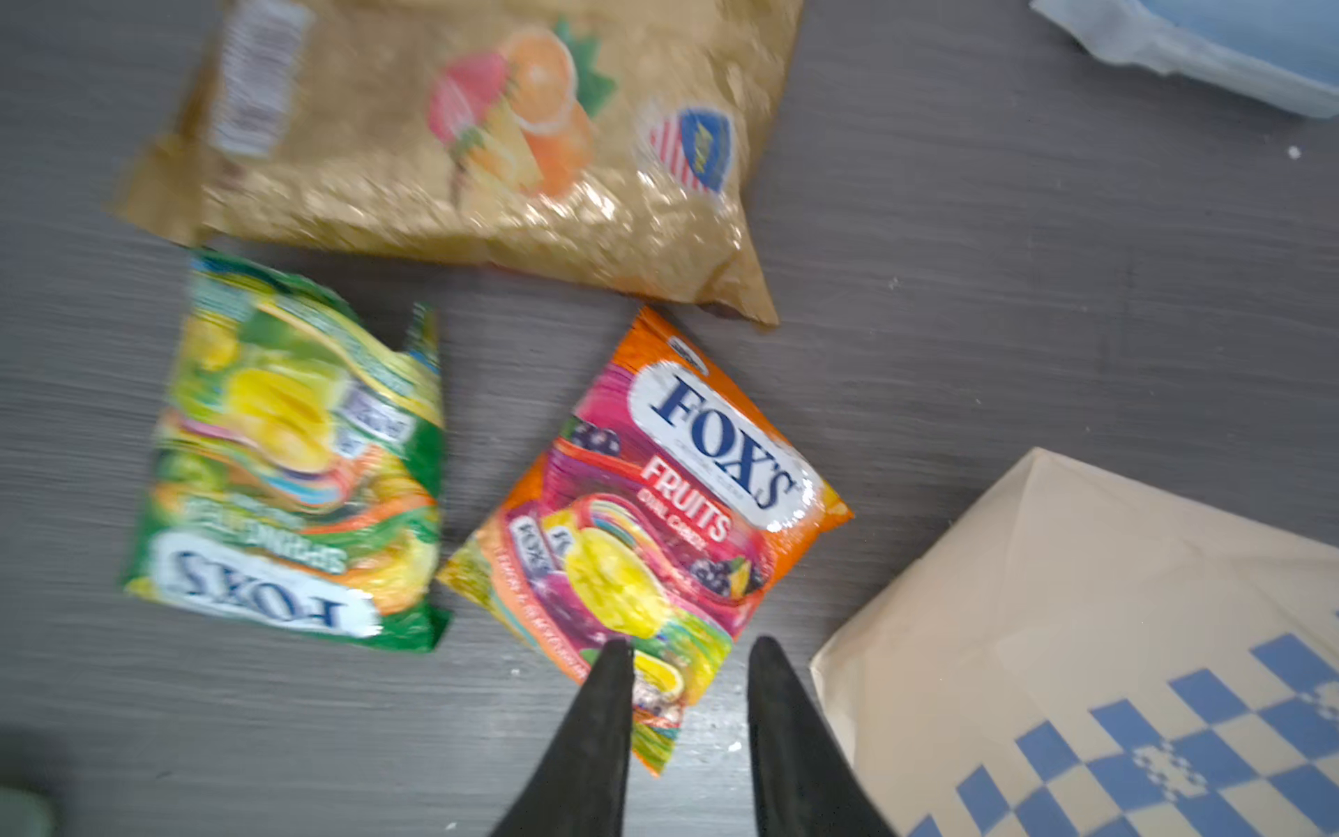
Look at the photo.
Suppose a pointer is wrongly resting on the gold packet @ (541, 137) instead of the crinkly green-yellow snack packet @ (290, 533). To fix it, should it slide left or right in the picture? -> left
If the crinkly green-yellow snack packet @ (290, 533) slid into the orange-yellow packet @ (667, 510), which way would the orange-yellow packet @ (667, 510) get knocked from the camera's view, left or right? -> right
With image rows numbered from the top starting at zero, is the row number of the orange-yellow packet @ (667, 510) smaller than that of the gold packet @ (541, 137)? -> no
